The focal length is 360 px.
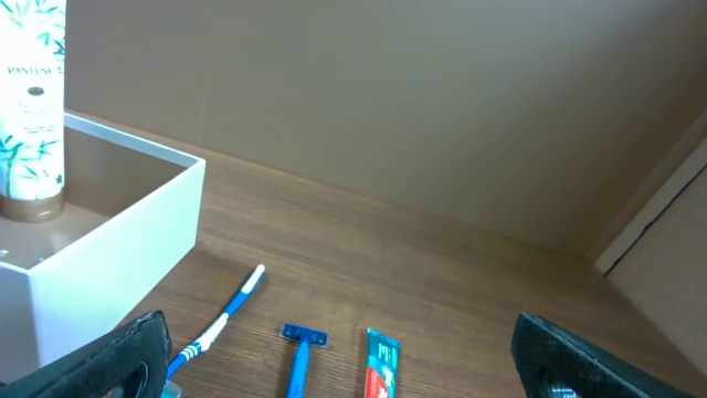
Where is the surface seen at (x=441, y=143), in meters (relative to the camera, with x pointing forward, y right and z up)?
(0.595, 0.151, 0.091)

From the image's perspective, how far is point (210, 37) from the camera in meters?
0.528

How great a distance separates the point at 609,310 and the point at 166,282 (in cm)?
61.4

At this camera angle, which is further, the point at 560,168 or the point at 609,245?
the point at 609,245

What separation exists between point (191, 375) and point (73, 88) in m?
0.545

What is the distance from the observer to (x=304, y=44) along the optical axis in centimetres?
53.1

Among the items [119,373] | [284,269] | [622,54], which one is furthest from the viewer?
[622,54]

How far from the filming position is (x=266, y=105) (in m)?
0.573

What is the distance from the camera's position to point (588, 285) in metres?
0.594

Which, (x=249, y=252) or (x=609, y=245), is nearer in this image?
(x=249, y=252)

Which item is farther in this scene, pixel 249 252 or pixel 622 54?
pixel 622 54

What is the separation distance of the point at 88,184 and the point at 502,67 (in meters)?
0.559

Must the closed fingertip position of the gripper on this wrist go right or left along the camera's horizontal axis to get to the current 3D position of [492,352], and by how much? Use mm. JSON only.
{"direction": "right", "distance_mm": 153}

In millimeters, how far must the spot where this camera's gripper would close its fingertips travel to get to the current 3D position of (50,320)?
197

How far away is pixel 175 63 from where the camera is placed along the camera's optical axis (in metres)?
0.547

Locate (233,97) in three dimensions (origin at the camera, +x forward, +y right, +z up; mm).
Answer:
(569, -185, 159)

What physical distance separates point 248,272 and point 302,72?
0.324 m

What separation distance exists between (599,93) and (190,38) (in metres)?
0.630

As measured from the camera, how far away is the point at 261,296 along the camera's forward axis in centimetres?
34.9

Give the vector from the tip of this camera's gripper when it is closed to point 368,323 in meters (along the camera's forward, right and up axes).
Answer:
(0.269, 0.019, -0.092)

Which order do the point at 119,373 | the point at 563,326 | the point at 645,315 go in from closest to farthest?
the point at 119,373 → the point at 563,326 → the point at 645,315

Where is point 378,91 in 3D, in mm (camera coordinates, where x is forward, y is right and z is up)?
(559, 44, 166)

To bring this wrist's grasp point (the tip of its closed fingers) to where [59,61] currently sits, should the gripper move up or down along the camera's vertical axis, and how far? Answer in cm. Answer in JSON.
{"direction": "up", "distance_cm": 15.3}

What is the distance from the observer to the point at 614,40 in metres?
0.518

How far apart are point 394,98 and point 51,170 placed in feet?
1.446

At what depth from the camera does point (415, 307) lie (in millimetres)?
408

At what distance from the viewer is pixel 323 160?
0.614 m
